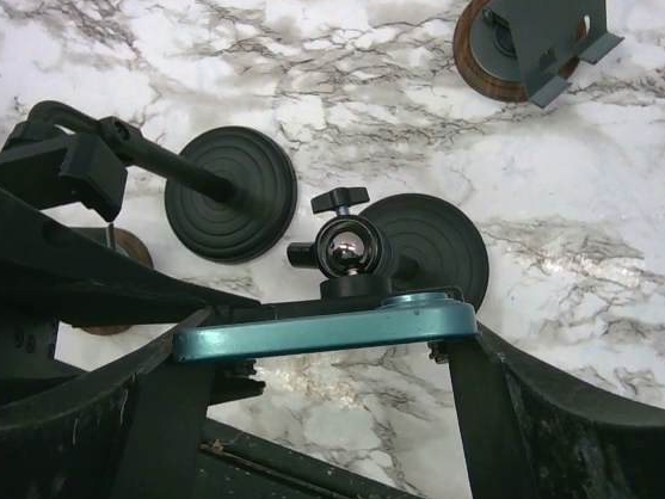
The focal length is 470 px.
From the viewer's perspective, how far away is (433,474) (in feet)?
1.08

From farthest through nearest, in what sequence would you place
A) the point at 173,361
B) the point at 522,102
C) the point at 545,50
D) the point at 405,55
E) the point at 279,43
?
the point at 279,43 → the point at 405,55 → the point at 522,102 → the point at 545,50 → the point at 173,361

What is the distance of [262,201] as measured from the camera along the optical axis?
36.9 centimetres

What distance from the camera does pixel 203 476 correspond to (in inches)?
14.74

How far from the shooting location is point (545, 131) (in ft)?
1.10

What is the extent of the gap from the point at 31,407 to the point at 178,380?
38 mm

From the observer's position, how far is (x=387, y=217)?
1.136 ft

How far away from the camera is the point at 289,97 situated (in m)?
0.39

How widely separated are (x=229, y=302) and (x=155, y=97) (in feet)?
1.04

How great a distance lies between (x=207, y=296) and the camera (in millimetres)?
168

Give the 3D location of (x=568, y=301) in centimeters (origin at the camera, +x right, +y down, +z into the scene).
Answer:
(16.6, 3.6, 32.0)

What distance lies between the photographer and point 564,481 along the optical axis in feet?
0.21

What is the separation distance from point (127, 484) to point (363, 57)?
0.36 meters

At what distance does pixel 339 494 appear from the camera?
347mm

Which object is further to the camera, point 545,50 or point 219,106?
point 219,106

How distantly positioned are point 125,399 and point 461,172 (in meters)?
0.30

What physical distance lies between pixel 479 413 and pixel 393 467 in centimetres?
26.0

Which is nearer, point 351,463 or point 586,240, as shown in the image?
point 586,240

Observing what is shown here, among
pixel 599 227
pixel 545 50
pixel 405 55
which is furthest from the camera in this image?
pixel 405 55

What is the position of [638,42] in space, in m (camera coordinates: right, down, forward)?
(0.219, -0.148, 0.326)

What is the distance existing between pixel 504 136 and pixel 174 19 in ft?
1.00

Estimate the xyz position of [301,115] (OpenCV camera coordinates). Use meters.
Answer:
(-0.025, -0.109, 0.386)
